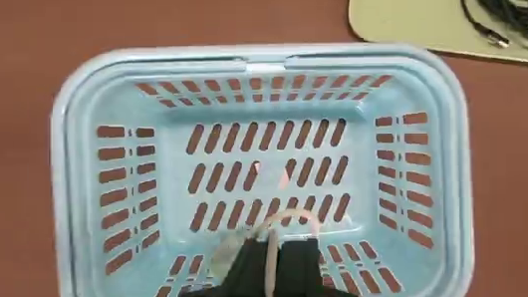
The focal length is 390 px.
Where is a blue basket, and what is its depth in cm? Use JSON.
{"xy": [183, 144], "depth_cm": 46.2}
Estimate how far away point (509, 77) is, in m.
0.506
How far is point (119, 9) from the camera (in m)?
0.454
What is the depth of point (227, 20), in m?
0.467
